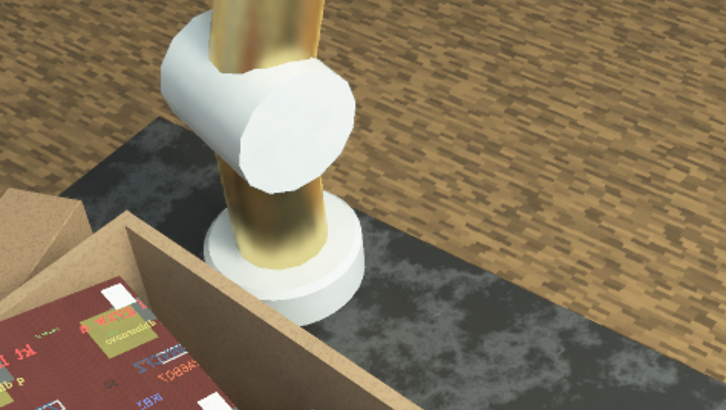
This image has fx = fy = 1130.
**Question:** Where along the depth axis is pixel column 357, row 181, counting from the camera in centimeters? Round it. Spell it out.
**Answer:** Two hundred seventeen centimetres.

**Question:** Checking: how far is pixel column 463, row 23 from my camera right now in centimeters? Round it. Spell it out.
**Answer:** Two hundred fifty-one centimetres.

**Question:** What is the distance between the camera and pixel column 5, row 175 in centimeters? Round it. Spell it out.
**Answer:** Two hundred twenty-six centimetres.

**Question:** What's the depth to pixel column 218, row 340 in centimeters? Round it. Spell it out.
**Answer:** Sixty-two centimetres.

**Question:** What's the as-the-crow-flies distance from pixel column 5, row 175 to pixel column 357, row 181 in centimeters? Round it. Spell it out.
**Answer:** Seventy centimetres.

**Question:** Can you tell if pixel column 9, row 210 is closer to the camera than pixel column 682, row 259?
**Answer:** Yes.

